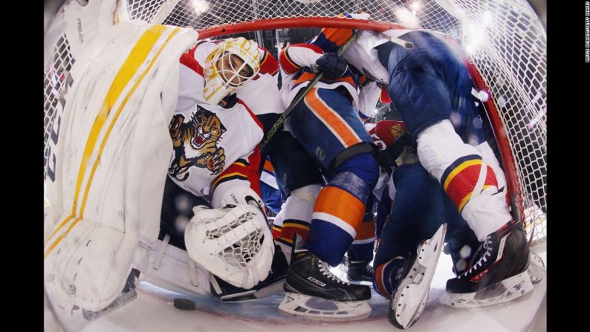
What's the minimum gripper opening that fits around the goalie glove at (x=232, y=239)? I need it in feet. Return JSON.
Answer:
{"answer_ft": 0.9}
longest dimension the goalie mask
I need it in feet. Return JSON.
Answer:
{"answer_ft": 0.9}
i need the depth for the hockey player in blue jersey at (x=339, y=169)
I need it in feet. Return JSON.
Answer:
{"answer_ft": 9.5}
